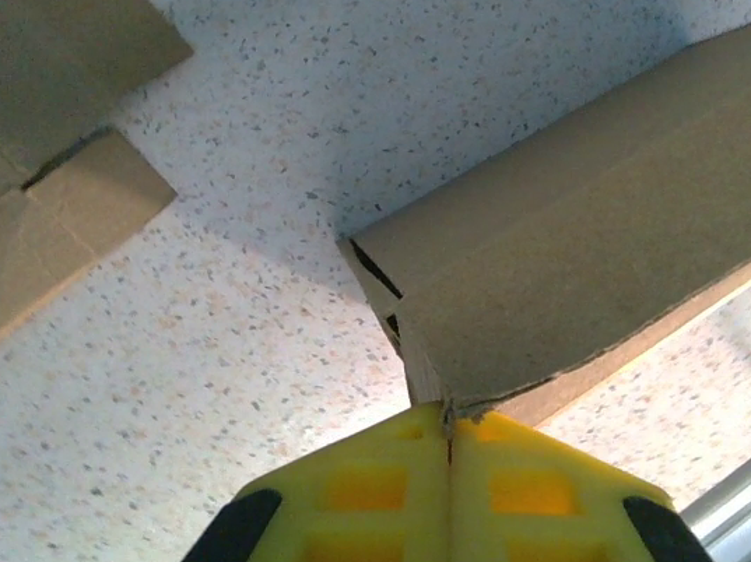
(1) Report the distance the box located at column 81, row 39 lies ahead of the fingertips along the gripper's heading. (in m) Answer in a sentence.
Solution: Counting only the direction the gripper points, the box located at column 81, row 39 is ahead of the jaw tips by 0.139 metres.
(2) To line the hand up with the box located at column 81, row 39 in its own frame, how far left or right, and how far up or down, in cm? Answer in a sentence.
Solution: The gripper should go 13.6 centimetres to the left and 4.7 centimetres up.
